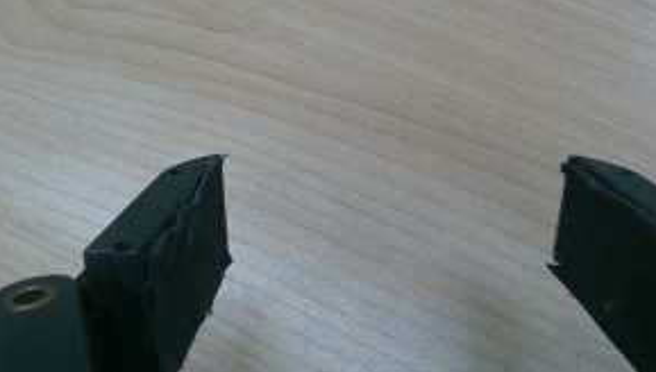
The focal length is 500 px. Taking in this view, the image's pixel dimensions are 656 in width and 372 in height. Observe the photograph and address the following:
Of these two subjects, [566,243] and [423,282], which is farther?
[423,282]

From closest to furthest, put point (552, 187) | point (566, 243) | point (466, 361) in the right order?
point (566, 243), point (466, 361), point (552, 187)

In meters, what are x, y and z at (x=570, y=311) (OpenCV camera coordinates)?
(0.059, 0.031, 0.120)

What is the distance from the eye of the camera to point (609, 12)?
17.9 centimetres

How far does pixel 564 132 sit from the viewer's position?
149 mm

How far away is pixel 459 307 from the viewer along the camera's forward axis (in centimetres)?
12.1

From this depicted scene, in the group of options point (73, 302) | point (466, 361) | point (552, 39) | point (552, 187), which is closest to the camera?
point (73, 302)

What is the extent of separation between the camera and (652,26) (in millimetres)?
175

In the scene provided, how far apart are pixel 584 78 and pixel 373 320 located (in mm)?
110

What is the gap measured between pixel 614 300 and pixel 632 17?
0.474 ft

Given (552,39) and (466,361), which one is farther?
(552,39)

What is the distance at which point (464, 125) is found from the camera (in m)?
0.151

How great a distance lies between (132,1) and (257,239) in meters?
0.112

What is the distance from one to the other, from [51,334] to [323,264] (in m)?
0.076

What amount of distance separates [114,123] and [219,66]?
3.8 centimetres

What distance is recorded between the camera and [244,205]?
13.7cm

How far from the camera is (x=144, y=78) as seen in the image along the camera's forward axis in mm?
162

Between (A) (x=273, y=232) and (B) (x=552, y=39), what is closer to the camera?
(A) (x=273, y=232)

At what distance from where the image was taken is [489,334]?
0.384 feet

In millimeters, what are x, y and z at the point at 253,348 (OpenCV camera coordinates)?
(-17, 37, 117)

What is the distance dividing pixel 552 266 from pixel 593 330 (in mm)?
18

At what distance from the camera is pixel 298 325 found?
0.119 m

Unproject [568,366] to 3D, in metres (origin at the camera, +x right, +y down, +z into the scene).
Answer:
(0.055, 0.041, 0.113)
